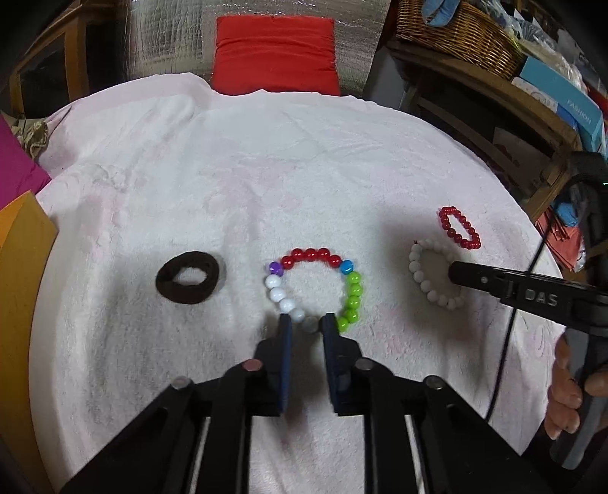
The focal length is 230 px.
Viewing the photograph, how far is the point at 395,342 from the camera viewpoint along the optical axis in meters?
0.139

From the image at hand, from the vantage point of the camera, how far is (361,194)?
8.62 inches

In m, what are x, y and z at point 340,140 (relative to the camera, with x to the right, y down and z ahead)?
(0.052, -0.170, 0.293)

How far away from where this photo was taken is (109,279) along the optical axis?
5.29 inches

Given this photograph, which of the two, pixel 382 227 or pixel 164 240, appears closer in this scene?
pixel 164 240

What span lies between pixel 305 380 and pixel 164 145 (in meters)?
0.319

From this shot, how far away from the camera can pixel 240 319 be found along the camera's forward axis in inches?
5.39

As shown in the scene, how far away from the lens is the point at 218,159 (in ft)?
0.748

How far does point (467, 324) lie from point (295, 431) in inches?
6.00

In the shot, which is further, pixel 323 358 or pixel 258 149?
pixel 258 149

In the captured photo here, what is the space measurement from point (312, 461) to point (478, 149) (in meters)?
0.976

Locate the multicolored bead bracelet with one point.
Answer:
[315, 289]

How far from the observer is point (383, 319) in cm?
14.7

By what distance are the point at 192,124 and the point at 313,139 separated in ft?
0.655

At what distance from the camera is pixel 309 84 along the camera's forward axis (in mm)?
559

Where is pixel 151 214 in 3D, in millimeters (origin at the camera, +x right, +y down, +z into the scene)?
(-136, -41, 174)

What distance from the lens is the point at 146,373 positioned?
105mm

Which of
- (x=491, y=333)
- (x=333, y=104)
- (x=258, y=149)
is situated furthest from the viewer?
(x=333, y=104)
